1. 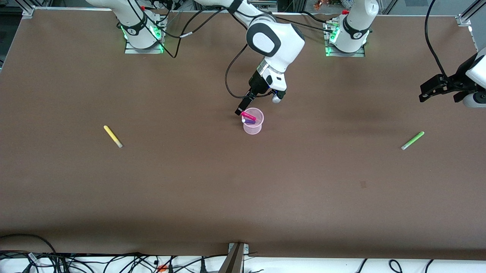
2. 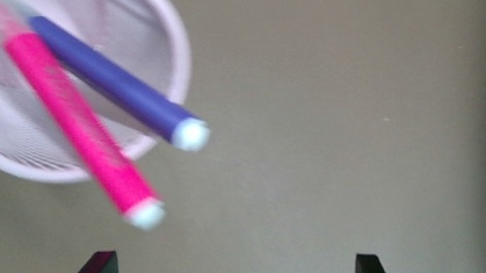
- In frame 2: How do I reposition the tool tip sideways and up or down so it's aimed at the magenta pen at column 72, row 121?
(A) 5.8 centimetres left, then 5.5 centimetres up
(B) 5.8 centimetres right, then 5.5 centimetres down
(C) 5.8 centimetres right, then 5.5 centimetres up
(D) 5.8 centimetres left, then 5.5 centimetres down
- (A) 5.8 centimetres left, then 5.5 centimetres up
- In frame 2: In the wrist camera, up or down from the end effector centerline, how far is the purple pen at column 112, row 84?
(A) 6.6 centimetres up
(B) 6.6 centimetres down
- (A) 6.6 centimetres up
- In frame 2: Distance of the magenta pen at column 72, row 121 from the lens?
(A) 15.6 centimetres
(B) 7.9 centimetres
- (A) 15.6 centimetres
